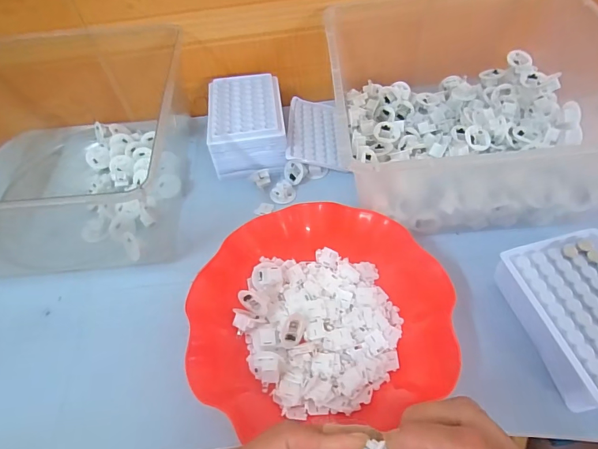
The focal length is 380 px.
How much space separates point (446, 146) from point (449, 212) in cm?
9.5

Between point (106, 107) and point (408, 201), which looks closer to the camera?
point (408, 201)

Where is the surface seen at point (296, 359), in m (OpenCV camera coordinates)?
(-0.003, 0.123, 0.345)

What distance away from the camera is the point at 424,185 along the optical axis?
0.410 meters

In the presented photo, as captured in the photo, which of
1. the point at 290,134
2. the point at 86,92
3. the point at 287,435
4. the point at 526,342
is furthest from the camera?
the point at 86,92

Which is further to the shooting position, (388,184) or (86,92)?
(86,92)

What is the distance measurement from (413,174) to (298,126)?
18.4cm

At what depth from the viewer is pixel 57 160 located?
0.544 meters

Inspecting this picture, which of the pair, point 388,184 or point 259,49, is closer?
point 388,184

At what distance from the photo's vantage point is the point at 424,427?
0.189m

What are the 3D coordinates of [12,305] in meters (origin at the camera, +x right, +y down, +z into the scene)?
(-0.305, 0.086, 0.406)

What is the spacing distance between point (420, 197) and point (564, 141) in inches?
7.30

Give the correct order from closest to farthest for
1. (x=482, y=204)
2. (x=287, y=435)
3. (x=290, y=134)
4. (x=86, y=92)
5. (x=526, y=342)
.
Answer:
(x=287, y=435) < (x=526, y=342) < (x=482, y=204) < (x=290, y=134) < (x=86, y=92)

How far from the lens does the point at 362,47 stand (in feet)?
1.785

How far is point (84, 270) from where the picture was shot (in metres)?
0.442

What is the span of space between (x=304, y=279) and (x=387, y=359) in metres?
0.113

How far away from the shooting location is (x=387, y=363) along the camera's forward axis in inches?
13.43

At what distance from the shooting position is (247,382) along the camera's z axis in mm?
335

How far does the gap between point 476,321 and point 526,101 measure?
0.294 m

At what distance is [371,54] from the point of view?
1.820 ft

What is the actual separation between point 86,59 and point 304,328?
46.9 centimetres

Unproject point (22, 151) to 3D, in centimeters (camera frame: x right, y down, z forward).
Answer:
(-40.4, -10.6, 55.6)

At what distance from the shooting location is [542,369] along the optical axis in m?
0.333
